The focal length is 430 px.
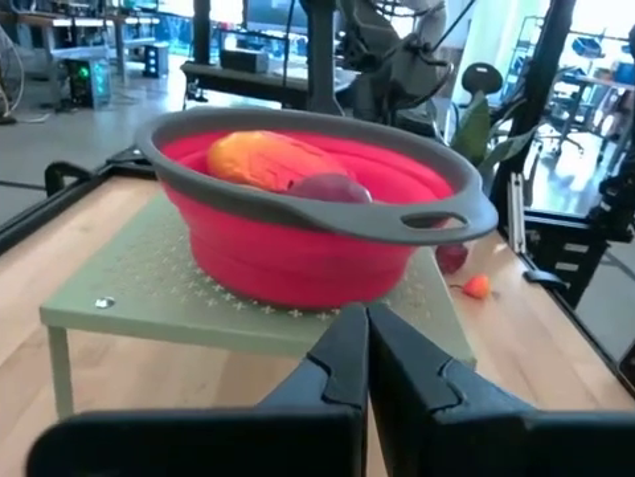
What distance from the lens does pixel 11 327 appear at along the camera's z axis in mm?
411

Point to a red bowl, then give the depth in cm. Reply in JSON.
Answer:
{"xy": [319, 211], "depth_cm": 17.0}

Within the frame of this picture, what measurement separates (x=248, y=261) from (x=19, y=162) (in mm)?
3750

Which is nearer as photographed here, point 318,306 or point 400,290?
point 318,306

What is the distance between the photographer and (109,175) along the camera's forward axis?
0.776 m

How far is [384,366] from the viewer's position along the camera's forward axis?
82mm

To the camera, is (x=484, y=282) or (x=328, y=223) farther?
(x=484, y=282)

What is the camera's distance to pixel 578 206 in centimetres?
332.5

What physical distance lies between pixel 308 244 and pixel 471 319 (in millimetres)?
403

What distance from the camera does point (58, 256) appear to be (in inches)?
20.93

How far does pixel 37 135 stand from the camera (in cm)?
378.7

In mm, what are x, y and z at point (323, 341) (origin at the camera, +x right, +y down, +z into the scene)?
(1, 20, 82)

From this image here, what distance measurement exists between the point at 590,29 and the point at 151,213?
18.070 ft

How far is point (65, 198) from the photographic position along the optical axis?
0.653m

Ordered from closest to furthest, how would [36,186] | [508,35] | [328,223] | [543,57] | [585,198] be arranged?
[328,223]
[543,57]
[36,186]
[585,198]
[508,35]

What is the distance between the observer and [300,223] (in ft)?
0.587

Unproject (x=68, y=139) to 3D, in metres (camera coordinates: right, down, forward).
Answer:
(-2.200, -0.869, 3.783)

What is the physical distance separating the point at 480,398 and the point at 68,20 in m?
5.975
